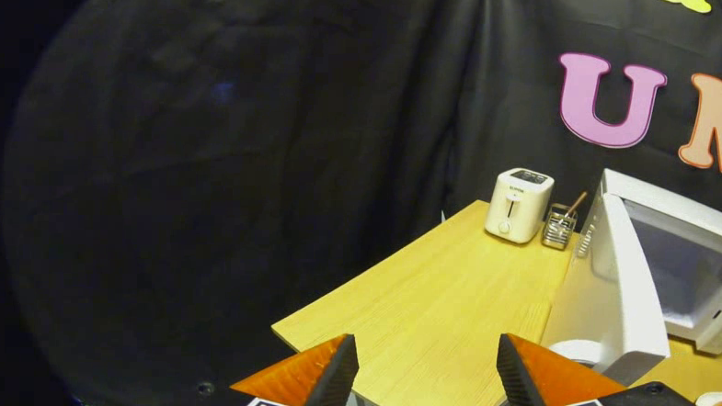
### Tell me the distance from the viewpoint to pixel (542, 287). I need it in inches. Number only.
17.9

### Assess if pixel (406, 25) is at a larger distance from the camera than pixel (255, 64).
Yes

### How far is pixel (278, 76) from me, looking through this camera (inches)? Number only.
18.4

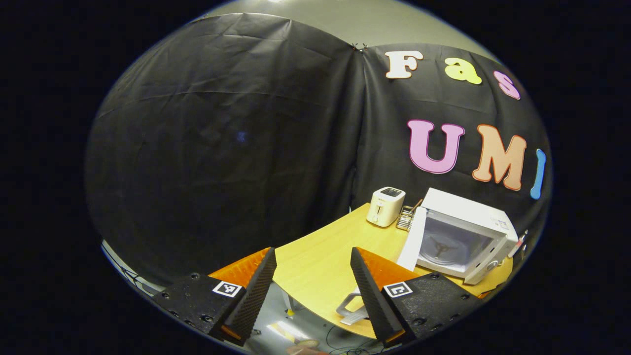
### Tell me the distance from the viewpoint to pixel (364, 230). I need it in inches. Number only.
24.3

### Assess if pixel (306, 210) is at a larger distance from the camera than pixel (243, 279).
Yes

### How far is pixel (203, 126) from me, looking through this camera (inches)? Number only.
16.0

